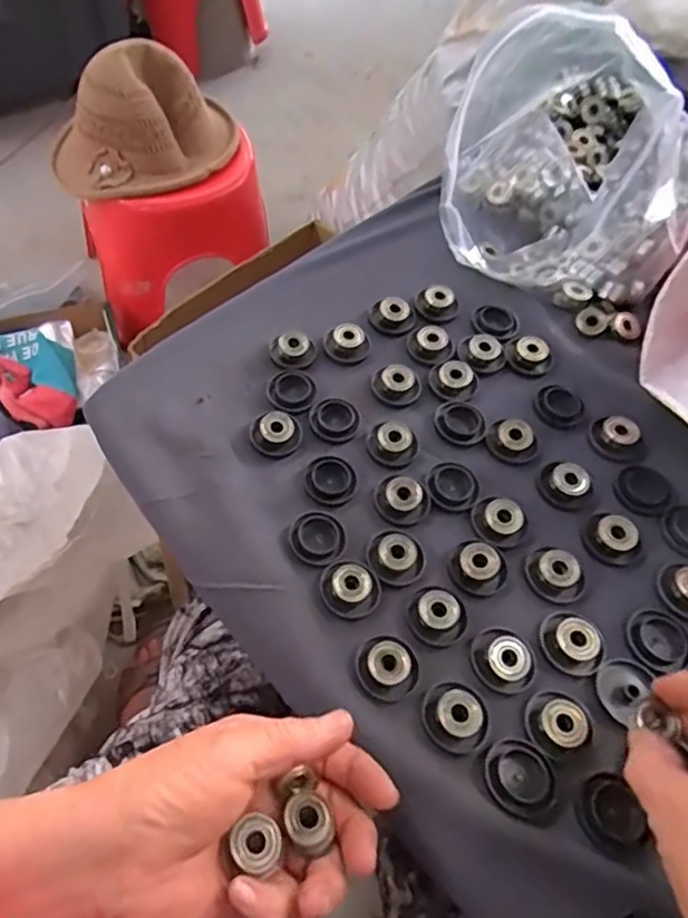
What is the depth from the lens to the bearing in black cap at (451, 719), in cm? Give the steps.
Opposite edges: (455, 684), (455, 754)
Real size parallel to the image plane ≈ 3.6 cm
Size in pixels = 754 − 684 = 70 px
Focal length ≈ 660 px
Distance = focal length × real size ÷ size in pixels = 660 × 3.6 ÷ 70 = 33.9 cm
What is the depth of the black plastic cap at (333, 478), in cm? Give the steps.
Opposite edges: (304, 481), (356, 481)
Real size parallel to the image plane ≈ 3.2 cm
Size in pixels = 356 − 304 = 52 px
Distance = focal length × real size ÷ size in pixels = 660 × 3.2 ÷ 52 = 40.6 cm
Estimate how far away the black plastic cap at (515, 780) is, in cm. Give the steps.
Opposite edges: (519, 741), (519, 818)
Real size parallel to the image plane ≈ 3.7 cm
Size in pixels = 818 − 741 = 77 px
Distance = focal length × real size ÷ size in pixels = 660 × 3.7 ÷ 77 = 31.7 cm
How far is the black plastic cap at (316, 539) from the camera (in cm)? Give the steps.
Opposite edges: (288, 539), (345, 539)
Real size parallel to the image plane ≈ 3.4 cm
Size in pixels = 345 − 288 = 57 px
Distance = focal length × real size ÷ size in pixels = 660 × 3.4 ÷ 57 = 39.4 cm
